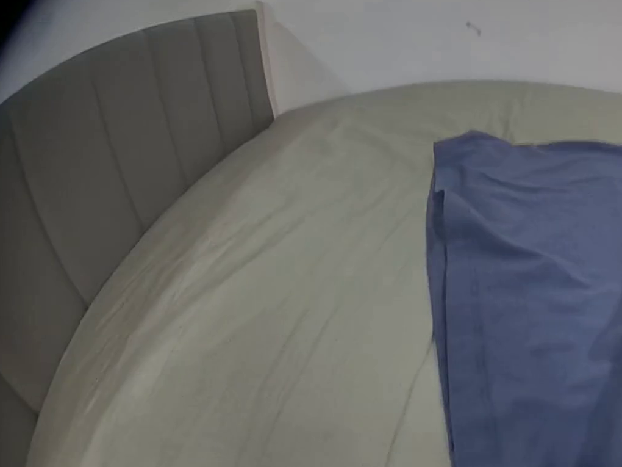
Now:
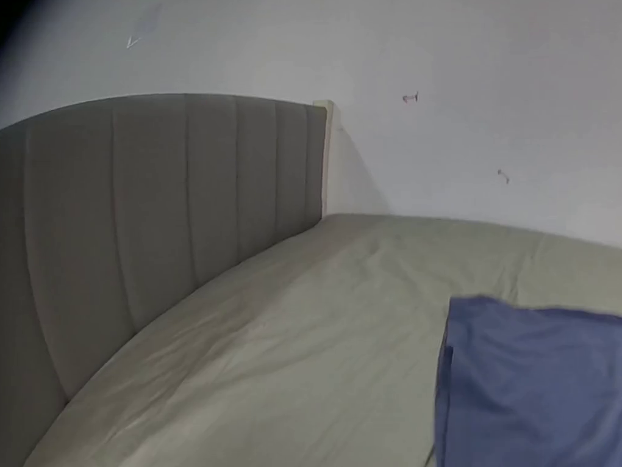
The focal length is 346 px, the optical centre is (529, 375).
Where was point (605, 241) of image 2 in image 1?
[600, 86]
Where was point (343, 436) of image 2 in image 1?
[312, 334]
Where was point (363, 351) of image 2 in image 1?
[330, 225]
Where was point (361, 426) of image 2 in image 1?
[336, 315]
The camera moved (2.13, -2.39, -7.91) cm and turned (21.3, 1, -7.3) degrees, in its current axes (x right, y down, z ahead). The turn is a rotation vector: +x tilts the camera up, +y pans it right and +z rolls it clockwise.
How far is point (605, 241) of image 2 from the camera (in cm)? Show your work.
Match in image 1: (600, 86)
Lens distortion: too large to triangulate
Depth: about 115.2 cm
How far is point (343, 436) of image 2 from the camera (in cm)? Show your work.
Match in image 1: (312, 334)
Lens distortion: too large to triangulate
Depth: about 25.6 cm
